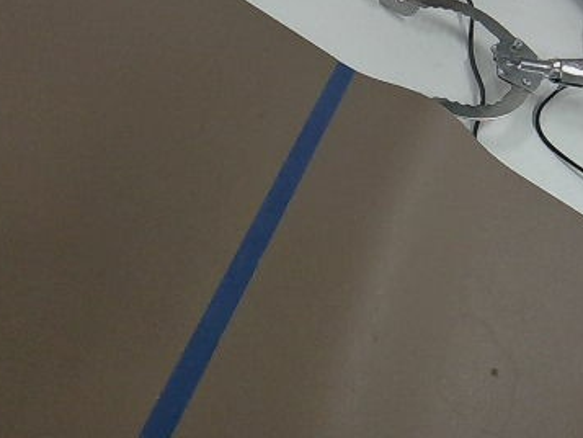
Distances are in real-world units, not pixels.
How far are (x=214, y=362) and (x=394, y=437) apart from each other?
0.078 meters

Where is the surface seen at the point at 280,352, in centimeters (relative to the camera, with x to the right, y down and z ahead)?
(-0.4, 5.2, 30.3)

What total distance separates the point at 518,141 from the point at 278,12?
21.1 cm

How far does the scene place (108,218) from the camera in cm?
30.3

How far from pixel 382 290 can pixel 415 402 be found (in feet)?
0.164

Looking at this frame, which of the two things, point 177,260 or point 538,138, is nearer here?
point 177,260

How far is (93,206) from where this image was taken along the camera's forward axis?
0.303 metres

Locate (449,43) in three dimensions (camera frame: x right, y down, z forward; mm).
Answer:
(129, -143, 605)

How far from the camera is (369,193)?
35.8 centimetres

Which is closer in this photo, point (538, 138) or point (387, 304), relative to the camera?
point (387, 304)

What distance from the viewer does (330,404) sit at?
0.987ft

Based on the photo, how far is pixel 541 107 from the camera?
24.11 inches

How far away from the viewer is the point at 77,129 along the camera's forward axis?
31.5cm

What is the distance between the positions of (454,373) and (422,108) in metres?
0.140

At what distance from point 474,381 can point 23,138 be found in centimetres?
21.3

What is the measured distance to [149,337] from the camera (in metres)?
0.287

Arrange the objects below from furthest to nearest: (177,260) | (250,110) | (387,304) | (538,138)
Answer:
(538,138)
(250,110)
(387,304)
(177,260)

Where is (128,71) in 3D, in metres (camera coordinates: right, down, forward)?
(-0.072, -0.065, 0.338)

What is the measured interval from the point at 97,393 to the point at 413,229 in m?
0.162

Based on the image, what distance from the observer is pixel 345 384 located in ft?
1.009

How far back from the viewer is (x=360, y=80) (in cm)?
38.9

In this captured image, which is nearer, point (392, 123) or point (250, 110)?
point (250, 110)

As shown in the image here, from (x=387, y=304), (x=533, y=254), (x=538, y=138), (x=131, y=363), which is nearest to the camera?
(x=131, y=363)
